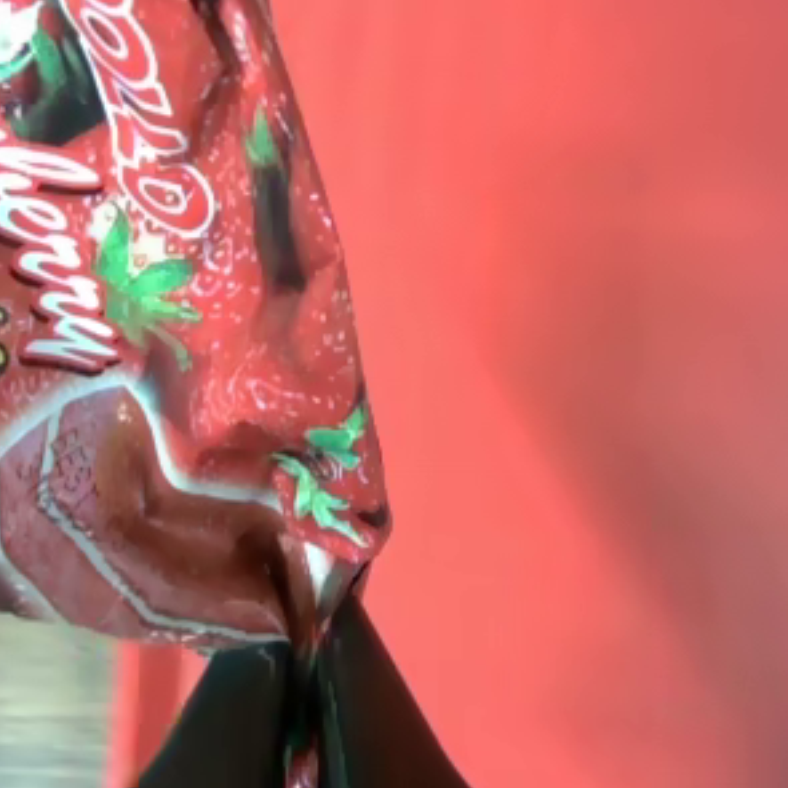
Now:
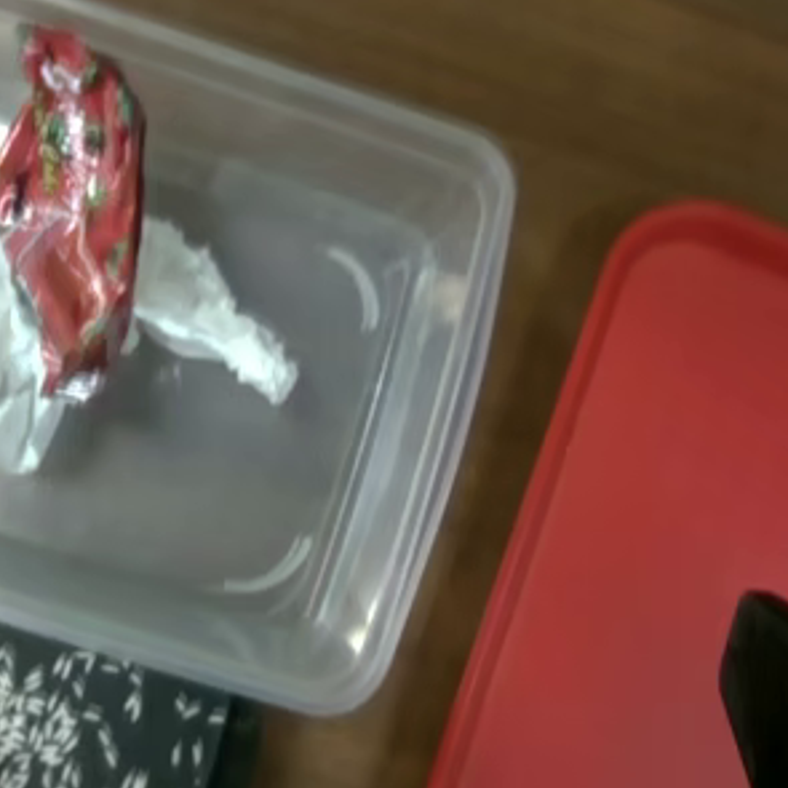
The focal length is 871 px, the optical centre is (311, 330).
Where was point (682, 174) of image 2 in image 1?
out of view
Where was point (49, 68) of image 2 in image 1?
out of view
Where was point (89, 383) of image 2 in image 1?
out of view
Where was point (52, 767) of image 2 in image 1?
out of view
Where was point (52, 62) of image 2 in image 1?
out of view
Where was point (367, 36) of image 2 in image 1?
out of view
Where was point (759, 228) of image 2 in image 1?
out of view
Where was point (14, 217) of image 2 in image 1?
out of view
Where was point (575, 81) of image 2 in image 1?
out of view
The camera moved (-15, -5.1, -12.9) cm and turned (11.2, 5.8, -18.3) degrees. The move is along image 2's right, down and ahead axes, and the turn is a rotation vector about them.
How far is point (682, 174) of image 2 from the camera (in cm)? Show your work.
Match in image 1: out of view, so can't triangulate
Depth by eye ≈ 40.2 cm
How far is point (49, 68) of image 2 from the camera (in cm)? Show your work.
Match in image 1: out of view, so can't triangulate
Depth by eye ≈ 29.7 cm
